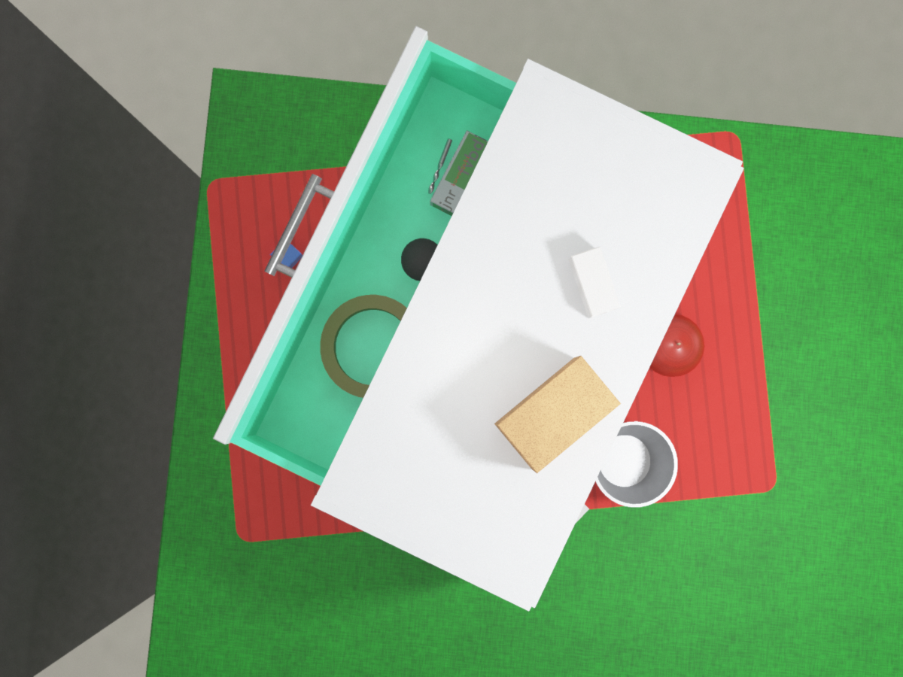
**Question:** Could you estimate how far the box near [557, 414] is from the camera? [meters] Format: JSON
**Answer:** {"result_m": 1.10}

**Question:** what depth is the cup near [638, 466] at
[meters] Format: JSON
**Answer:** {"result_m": 1.43}

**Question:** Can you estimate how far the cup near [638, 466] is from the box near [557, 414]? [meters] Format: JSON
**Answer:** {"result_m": 0.36}

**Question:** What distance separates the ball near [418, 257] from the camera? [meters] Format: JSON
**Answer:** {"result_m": 1.25}

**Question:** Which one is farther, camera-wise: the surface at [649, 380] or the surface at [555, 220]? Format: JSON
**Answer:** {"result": "surface at [649, 380]"}

